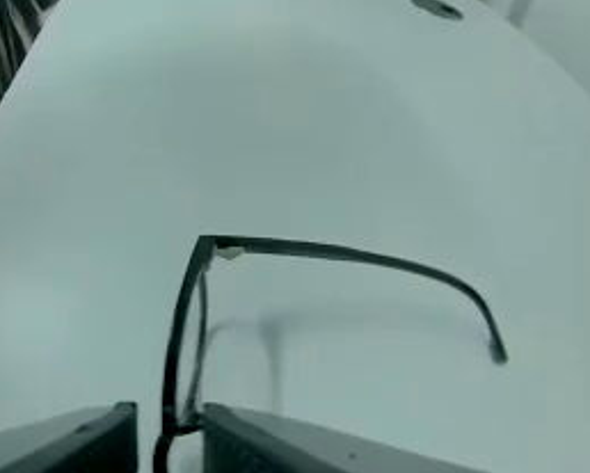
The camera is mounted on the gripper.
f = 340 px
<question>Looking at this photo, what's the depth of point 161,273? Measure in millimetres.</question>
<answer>155 mm</answer>
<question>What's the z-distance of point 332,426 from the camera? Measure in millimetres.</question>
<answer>136 mm</answer>
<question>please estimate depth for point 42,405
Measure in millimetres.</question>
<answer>108 mm</answer>
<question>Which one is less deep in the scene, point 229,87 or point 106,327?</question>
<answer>Point 106,327</answer>
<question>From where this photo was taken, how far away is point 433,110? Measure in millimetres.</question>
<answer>270 mm</answer>
